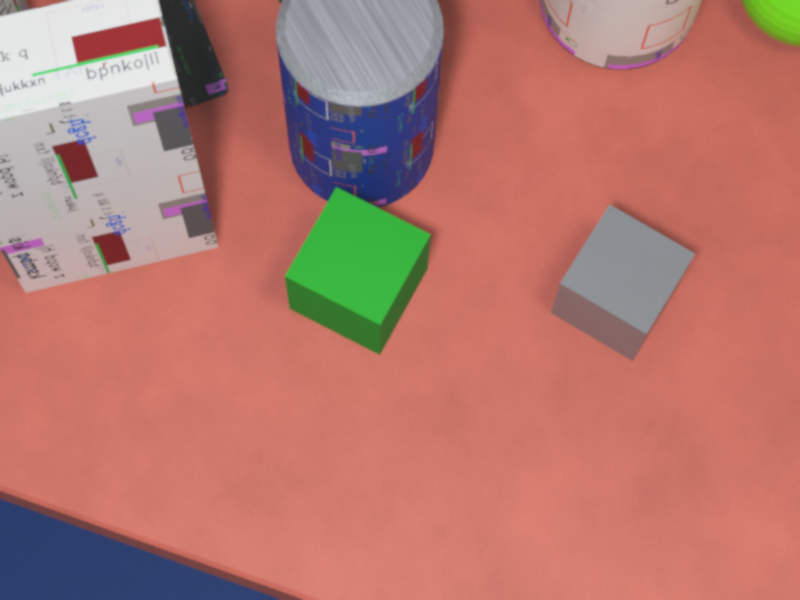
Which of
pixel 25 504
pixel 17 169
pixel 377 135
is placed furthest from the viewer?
pixel 25 504

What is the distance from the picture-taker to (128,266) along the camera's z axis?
80.3 cm

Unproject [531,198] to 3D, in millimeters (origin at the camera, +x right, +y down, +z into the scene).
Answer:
(59, -46, 819)

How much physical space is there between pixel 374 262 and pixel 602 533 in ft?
0.496

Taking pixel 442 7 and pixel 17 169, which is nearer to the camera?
pixel 17 169

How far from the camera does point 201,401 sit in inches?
31.02

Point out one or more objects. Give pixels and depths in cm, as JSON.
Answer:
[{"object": "can", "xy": [360, 93], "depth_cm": 70.1}]

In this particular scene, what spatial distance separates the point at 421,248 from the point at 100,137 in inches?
6.16

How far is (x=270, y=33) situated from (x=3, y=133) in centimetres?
22.2

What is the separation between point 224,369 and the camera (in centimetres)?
79.2

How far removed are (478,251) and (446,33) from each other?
4.27 inches

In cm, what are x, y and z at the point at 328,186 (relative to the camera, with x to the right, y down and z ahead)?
(-3.1, -5.0, 79.3)

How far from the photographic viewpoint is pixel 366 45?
2.319 feet

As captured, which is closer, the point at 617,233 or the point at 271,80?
the point at 617,233

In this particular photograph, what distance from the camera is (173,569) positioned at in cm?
164.0

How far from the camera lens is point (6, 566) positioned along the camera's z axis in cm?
163.9

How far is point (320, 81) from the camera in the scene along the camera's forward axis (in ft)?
2.303

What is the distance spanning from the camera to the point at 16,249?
75.1 centimetres
